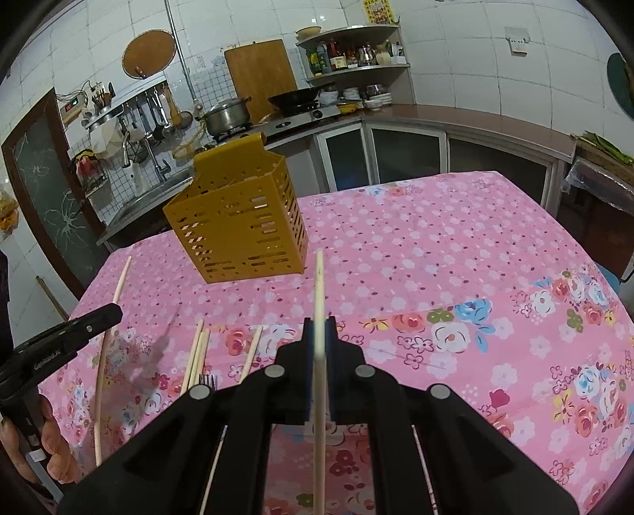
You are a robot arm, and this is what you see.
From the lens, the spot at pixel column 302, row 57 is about 1.33 metres away.
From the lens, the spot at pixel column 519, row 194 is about 0.32 metres away.
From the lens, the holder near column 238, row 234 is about 0.27 metres away.
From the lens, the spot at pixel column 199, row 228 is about 0.27 metres away.
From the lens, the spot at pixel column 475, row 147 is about 0.75 metres away.
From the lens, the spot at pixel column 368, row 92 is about 1.47 metres away.
